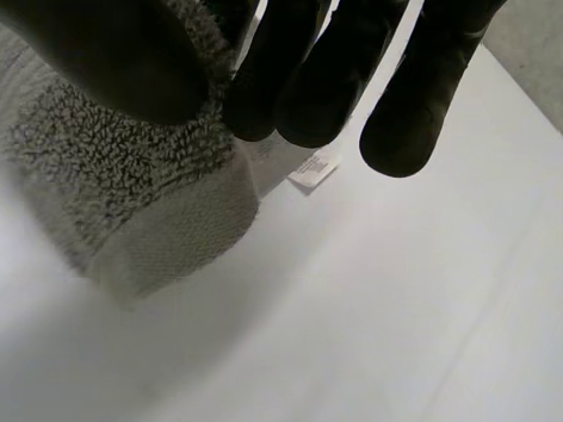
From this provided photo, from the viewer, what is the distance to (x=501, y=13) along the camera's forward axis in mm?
637

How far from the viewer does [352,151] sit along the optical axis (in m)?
0.379

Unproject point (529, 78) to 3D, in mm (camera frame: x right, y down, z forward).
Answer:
(341, -184, 657)

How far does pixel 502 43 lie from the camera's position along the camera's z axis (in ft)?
2.149

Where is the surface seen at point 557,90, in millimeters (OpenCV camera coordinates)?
(371, -164, 644)

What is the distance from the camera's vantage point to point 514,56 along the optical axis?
25.79 inches

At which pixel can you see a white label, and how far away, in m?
(310, 171), 0.348 m

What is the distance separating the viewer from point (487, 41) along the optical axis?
0.663 m

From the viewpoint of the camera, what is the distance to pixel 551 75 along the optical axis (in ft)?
2.104

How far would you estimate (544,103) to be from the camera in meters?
0.661

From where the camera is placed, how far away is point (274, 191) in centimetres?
32.2
